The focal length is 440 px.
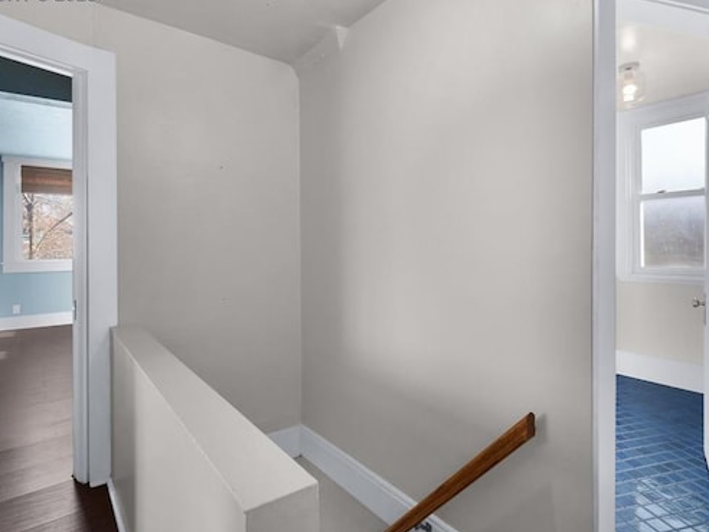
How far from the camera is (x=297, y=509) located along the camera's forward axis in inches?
31.9

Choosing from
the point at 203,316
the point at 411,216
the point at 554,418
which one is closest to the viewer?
the point at 554,418

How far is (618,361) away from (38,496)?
15.0ft

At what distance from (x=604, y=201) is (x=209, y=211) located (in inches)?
84.0

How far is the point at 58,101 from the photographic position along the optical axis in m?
3.69

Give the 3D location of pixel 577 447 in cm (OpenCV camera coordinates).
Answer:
(72, 58, 139)

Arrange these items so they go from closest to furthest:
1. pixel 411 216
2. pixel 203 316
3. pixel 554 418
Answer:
pixel 554 418
pixel 411 216
pixel 203 316

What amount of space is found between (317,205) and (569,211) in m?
1.71

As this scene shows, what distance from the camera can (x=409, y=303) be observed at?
6.96 ft

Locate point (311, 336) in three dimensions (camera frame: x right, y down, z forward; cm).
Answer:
(-27, 46, 294)

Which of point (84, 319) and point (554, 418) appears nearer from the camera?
point (554, 418)

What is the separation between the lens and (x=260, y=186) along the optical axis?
2863 mm

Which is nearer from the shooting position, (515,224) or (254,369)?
(515,224)

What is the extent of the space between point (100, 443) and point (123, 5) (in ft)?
7.18

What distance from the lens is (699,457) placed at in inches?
103

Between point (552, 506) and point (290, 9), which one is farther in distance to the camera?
point (290, 9)

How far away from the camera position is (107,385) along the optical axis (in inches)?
90.0

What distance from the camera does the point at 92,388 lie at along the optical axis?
7.40ft

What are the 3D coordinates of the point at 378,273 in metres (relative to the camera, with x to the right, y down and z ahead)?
(0.13, 0.04, 2.33)

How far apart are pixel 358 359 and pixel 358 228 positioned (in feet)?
2.41

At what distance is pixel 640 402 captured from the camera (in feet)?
11.4

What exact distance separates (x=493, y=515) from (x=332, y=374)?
1273mm

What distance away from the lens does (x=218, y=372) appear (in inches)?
109
